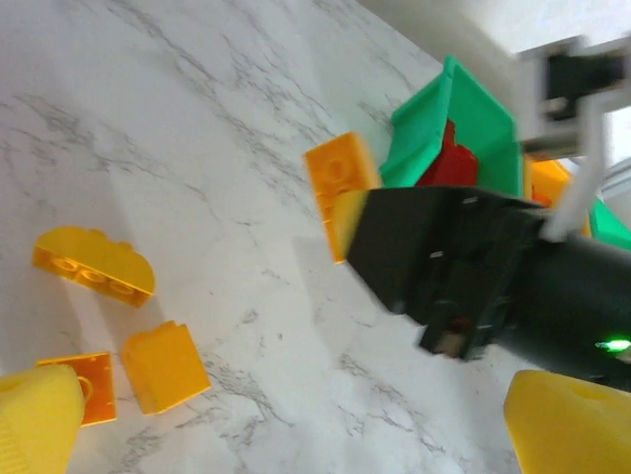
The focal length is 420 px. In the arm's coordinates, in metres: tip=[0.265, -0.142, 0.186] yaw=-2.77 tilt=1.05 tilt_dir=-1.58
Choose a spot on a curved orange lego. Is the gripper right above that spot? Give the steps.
Curved orange lego: pixel (80, 254)
Spot straight below the gripper: (117, 419)
Offset right in the picture ~ -0.039 m
Offset up in the picture ~ 0.077 m
Picture right, in the arm's axes = (cos(yaw), sin(yaw)) = (cos(-2.77), sin(-2.77)) = (-0.932, -0.363)
Picture up, in the arm's axes = (-sin(yaw), cos(yaw)) = (0.363, -0.932)
Move = offset right * picture right + offset up * picture up = -0.039 * (-0.932, -0.363) + 0.077 * (0.363, -0.932) = (0.064, -0.058) m
Target = tip + move = (0.265, -0.142) + (0.064, -0.058) = (0.329, -0.200) m
Length of the move = sqrt(0.064**2 + (-0.058)**2) = 0.086 m
Lined up (within 0.02 m)? 0.086 >= 0.02, so no
